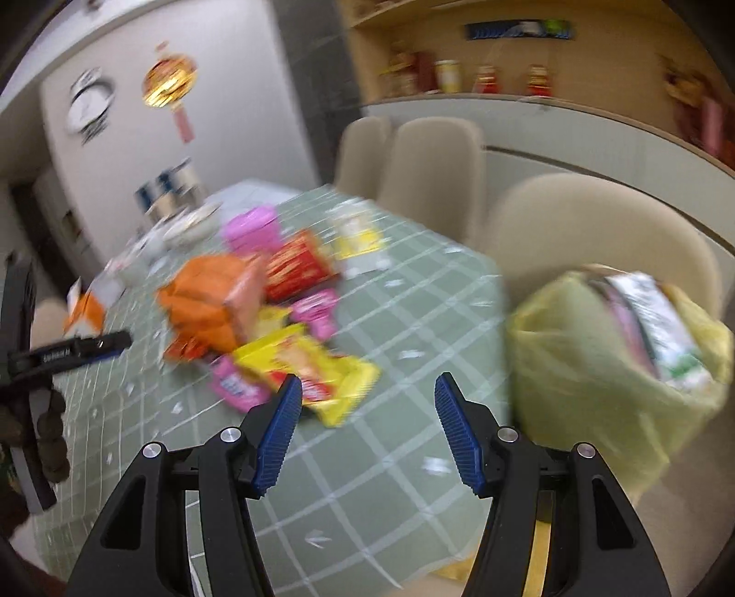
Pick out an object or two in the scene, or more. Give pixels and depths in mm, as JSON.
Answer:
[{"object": "yellow snack packet", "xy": [313, 367], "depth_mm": 249}, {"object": "yellow-green trash bag", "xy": [610, 358], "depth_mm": 136}]

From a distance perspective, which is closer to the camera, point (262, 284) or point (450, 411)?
point (450, 411)

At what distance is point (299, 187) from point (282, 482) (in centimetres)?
225.7

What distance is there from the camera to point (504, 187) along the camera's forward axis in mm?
874

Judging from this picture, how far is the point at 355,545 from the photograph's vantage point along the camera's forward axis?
0.141 metres

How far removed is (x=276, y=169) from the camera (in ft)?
6.255

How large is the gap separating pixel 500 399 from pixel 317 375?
16.3cm

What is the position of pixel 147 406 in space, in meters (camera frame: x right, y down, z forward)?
(-0.277, 0.122, 0.260)

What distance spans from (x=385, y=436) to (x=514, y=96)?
0.983 metres

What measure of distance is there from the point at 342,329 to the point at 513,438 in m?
0.239

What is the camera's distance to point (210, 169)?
161.2 centimetres

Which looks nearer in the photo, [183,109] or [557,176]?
[557,176]

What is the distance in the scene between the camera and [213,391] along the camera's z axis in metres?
0.265

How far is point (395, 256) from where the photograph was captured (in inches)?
14.98

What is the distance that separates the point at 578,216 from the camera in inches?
10.07

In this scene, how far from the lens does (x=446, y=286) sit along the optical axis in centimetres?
31.7

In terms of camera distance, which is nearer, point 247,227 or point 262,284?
point 262,284

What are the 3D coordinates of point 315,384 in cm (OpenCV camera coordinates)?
(-4.6, 6.5, 23.6)
